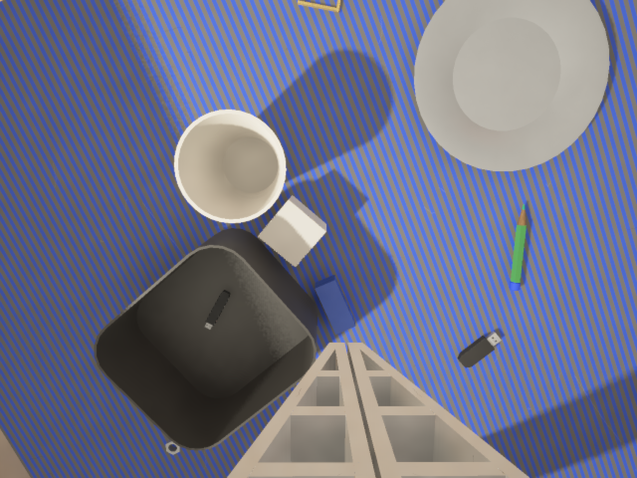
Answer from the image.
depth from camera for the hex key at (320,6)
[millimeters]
About 410mm

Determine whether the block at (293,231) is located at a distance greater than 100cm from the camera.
No

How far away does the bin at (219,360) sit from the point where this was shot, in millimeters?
About 483mm

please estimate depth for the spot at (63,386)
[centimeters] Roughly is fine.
About 49cm

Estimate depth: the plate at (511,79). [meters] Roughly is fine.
About 0.42m

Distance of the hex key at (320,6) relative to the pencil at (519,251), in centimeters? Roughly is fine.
About 32cm

